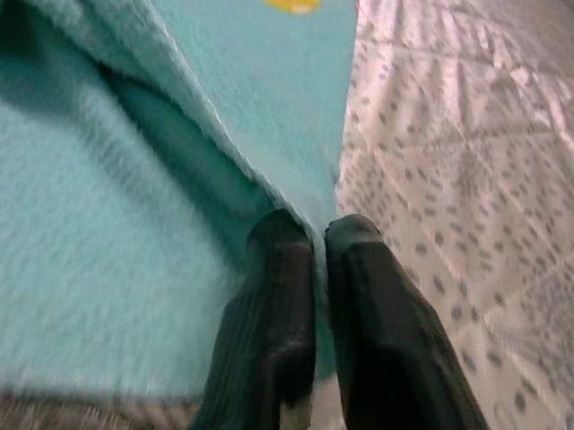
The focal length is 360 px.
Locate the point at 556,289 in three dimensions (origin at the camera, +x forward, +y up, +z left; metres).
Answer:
(0.203, -0.043, -0.150)

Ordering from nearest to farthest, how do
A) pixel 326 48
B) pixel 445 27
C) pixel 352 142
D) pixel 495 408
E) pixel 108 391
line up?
1. pixel 108 391
2. pixel 495 408
3. pixel 352 142
4. pixel 326 48
5. pixel 445 27

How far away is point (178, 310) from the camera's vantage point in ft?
0.31

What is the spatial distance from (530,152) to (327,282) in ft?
0.97

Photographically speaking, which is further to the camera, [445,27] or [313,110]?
[445,27]

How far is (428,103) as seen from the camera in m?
0.26

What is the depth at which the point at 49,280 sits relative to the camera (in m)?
0.09

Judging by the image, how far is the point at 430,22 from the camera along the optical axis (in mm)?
363

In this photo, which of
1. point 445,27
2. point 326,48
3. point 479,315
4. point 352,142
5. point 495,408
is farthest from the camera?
point 445,27

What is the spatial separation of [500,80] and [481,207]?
224 millimetres

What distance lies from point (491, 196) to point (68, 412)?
235mm

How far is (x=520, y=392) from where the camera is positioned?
148 mm

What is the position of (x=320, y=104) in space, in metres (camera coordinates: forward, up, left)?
(0.189, 0.056, -0.017)

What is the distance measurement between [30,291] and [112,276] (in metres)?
0.02

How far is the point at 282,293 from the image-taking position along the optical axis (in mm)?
62

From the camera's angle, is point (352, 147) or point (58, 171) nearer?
point (58, 171)

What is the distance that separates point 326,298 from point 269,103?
112 millimetres

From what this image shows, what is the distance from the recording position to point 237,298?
0.215 ft

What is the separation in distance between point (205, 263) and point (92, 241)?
3.0cm

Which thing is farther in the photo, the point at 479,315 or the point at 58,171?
the point at 479,315

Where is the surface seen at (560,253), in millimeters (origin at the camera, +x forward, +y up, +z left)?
(227, -25, -170)

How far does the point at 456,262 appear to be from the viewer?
0.578 ft

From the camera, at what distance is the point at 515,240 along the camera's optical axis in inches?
8.35
